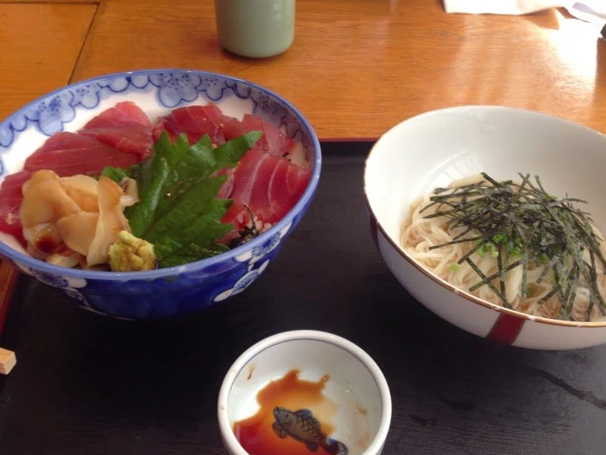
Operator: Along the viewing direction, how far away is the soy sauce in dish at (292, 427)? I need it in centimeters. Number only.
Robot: 33.7
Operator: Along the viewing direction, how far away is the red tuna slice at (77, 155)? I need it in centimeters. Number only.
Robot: 37.8
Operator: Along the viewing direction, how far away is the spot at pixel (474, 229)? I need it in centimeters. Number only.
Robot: 41.2
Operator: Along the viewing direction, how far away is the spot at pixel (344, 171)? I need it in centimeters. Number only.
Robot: 46.7
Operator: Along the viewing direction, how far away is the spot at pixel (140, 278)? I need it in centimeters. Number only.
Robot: 30.5
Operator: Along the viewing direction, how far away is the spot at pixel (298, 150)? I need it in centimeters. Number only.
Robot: 39.5
